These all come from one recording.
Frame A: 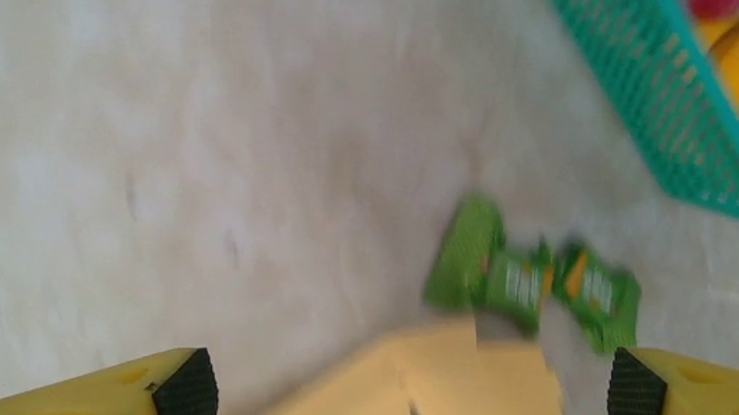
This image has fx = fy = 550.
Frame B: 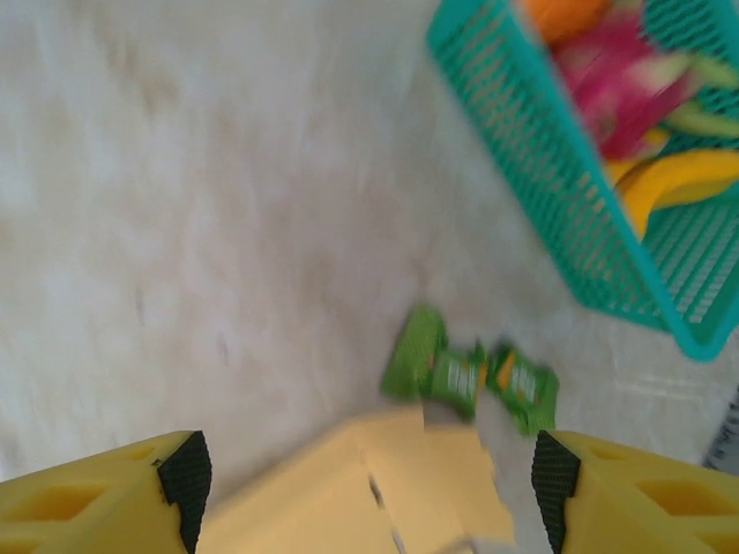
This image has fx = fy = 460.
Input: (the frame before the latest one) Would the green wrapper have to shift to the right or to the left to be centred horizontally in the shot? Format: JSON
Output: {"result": "left"}
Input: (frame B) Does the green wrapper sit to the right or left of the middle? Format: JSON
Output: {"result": "right"}
